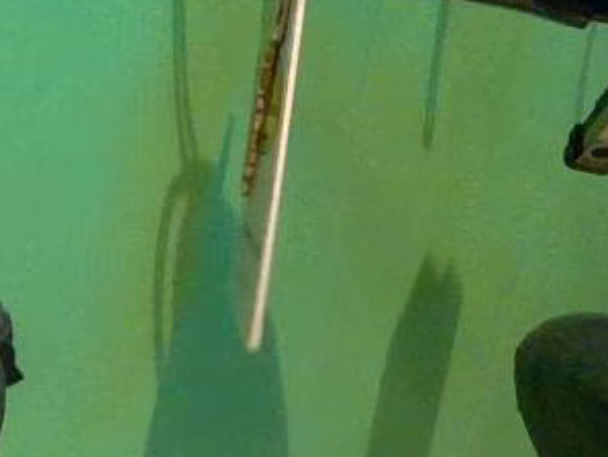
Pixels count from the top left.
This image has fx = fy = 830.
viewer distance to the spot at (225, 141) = 23.1 cm
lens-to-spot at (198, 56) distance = 21.6 cm
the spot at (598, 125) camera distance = 18.6 cm
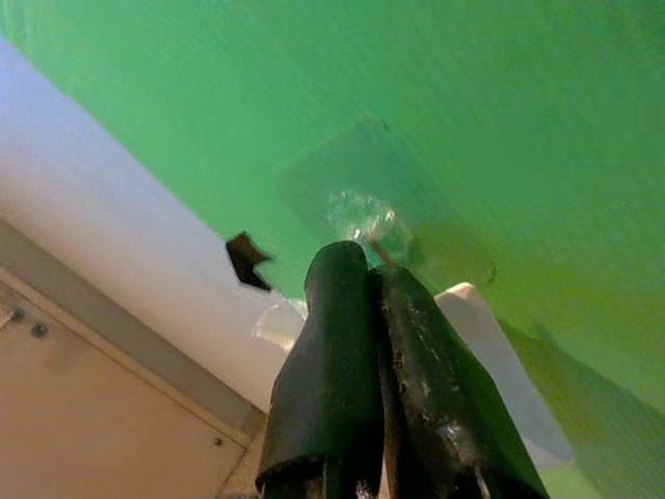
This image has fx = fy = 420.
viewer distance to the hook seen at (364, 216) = 11.1 cm
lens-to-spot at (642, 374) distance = 9.7 cm
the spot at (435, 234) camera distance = 10.2 cm
